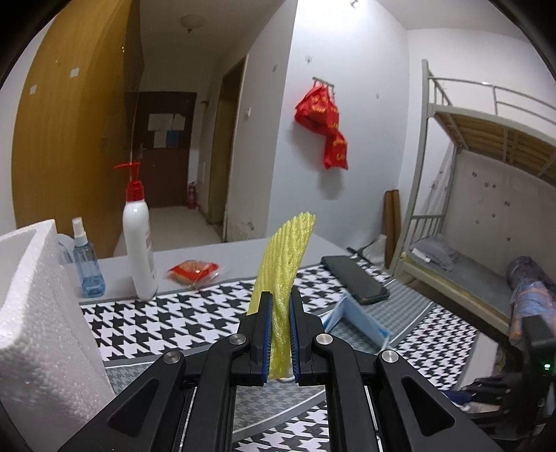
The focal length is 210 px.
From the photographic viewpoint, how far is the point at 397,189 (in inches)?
84.29

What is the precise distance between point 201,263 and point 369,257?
1.834 meters

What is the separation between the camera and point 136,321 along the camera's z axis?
23.3cm

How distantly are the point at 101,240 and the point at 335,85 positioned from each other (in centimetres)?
227.5

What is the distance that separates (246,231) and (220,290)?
1.448 meters

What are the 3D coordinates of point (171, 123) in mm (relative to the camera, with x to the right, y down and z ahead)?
(-1818, -1983, 2861)

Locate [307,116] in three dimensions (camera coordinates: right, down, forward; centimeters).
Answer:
(17.5, -78.7, 117.2)

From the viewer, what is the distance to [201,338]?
0.778ft

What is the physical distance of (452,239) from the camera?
163.0 centimetres

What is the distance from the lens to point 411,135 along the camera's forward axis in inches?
72.89

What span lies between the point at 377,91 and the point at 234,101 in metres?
1.640

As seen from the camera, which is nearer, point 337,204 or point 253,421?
point 253,421

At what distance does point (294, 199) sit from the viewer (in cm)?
147.8

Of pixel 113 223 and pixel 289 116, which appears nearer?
pixel 289 116

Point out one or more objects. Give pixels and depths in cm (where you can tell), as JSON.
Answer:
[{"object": "metal bunk bed", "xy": [486, 145]}, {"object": "cloth-covered table", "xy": [146, 334], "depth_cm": 21.9}]

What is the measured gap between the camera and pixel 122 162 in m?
2.164

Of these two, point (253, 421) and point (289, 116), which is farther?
point (289, 116)

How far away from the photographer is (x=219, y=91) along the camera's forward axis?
2226 millimetres
